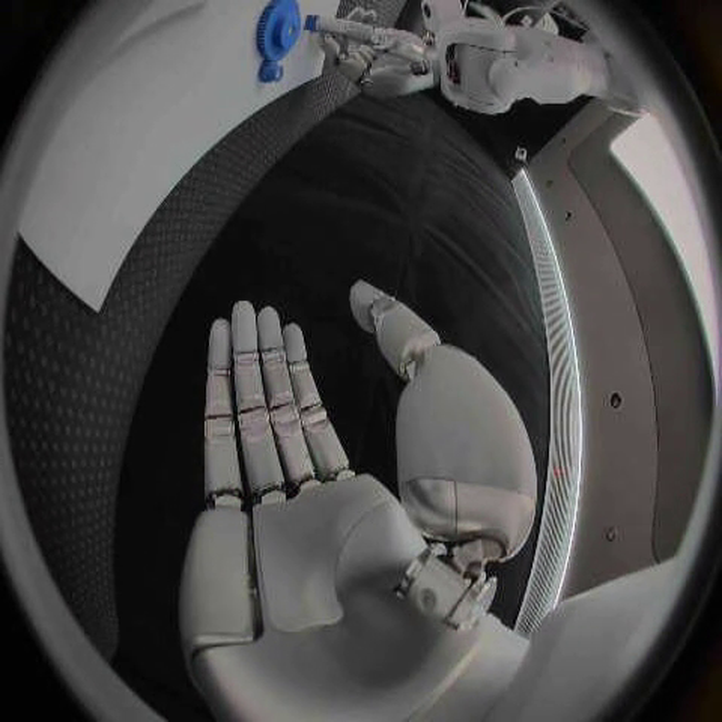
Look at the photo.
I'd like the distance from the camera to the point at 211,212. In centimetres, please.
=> 17.5
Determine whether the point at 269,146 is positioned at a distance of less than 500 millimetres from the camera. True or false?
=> true
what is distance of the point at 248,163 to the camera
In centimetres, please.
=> 19.2
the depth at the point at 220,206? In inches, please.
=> 7.3
